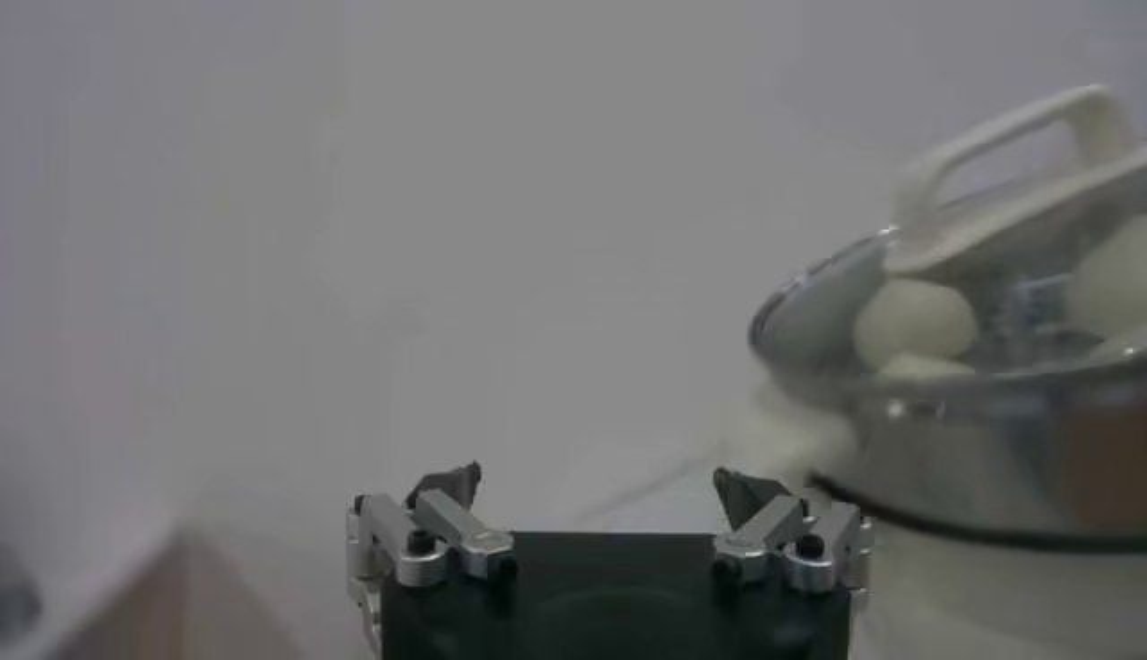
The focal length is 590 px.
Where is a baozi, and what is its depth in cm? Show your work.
Location: (916, 321)
Opposite edges: (906, 281), (918, 354)
Size in pixels = √((918 - 906)² + (354 - 281)²) = 74 px
Real size ≈ 4.9 cm
Distance = focal length · real size / size in pixels = 590 · 4.9 / 74 = 39.1 cm
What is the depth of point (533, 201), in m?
0.61
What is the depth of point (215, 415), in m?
0.64
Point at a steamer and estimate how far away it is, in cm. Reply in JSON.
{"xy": [1004, 440], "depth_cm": 21.5}
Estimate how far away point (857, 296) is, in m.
0.41
